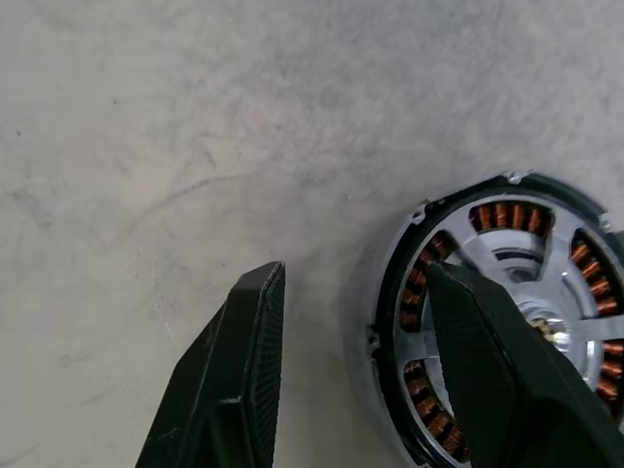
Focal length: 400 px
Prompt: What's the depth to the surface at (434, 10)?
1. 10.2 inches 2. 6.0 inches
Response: 2.

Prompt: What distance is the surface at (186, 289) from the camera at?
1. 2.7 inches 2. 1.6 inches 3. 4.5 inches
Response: 3.

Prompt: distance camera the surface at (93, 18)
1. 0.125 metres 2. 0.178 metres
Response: 1.

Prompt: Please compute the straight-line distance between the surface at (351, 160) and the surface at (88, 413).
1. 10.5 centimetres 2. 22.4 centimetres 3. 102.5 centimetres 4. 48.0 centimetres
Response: 1.

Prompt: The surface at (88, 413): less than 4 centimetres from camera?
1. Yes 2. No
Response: 2.

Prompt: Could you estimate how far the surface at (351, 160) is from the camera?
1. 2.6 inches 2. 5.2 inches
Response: 2.

